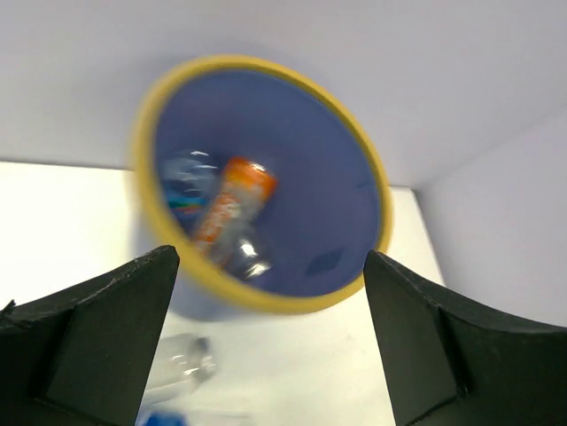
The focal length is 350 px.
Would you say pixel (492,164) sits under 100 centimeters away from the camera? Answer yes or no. yes
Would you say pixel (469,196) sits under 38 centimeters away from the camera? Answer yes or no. no
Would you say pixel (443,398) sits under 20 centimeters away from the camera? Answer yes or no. yes
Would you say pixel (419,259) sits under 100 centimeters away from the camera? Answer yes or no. yes
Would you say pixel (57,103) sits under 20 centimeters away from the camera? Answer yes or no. no
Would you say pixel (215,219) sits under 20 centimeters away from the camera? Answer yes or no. no
